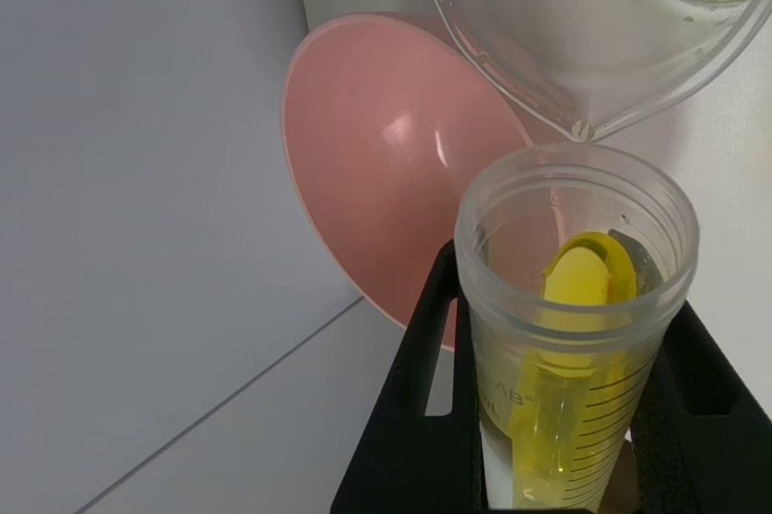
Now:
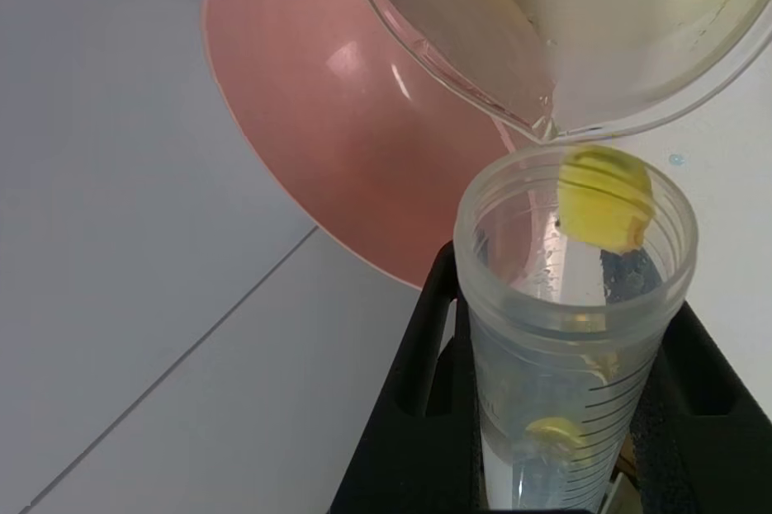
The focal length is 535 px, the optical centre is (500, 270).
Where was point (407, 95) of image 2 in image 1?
[444, 162]
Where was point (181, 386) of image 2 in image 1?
[186, 450]
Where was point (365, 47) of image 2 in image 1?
[416, 117]
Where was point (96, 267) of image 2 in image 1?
[138, 307]
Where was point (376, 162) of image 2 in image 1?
[413, 227]
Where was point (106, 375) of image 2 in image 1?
[119, 422]
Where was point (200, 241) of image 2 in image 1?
[236, 299]
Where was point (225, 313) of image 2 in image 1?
[244, 378]
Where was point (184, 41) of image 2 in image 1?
[260, 116]
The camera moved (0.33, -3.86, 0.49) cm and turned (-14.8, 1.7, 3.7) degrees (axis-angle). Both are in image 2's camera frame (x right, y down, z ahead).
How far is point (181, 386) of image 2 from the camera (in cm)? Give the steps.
In image 1: (186, 450)
Lens distortion: small
Without the rotation = (186, 450) rotated by (14.8, -1.7, -3.7) degrees = (190, 327)
Parallax in y = 327 - 386 = -59 px
Pixels from centre = 327 - 270 = 57 px
Depth = (focal length × move down - pixels from centre × move ahead) / parallax = (535 × (-3.86) - 57 × 0.49) / (-59) = (-2065.1 - 27.93) / (-59) = -2093.03 / (-59) = 35.5 cm
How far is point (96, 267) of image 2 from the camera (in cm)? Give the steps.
In image 1: (138, 307)
Lens distortion: small
Without the rotation = (138, 307) rotated by (14.8, -1.7, -3.7) degrees = (109, 192)
Parallax in y = 192 - 267 = -75 px
Pixels from centre = 192 - 270 = -78 px
Depth = (focal length × move down - pixels from centre × move ahead) / parallax = (535 × (-3.86) - (-78) × 0.49) / (-75) = (-2065.1 - (-38.22)) / (-75) = -2026.88 / (-75) = 27.0 cm
